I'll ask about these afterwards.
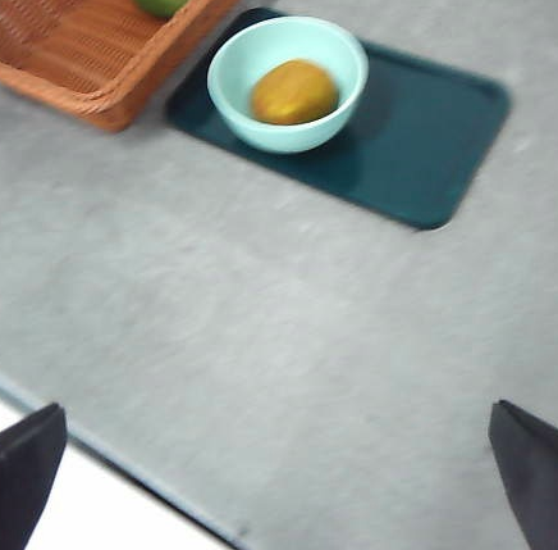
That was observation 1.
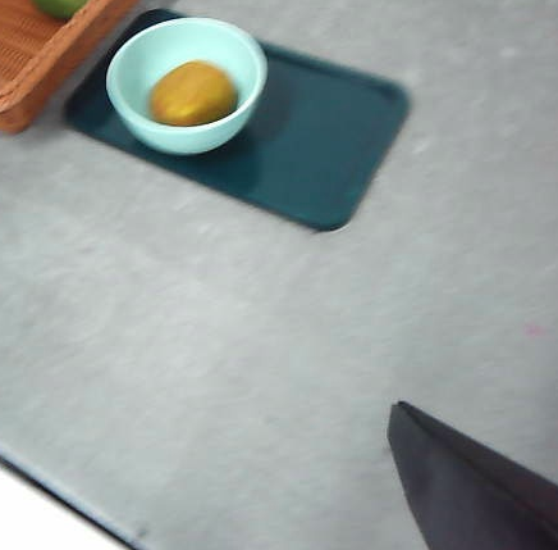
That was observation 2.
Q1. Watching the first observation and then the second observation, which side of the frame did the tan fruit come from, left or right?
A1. Right.

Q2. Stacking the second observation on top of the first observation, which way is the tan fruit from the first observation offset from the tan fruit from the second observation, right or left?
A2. Right.

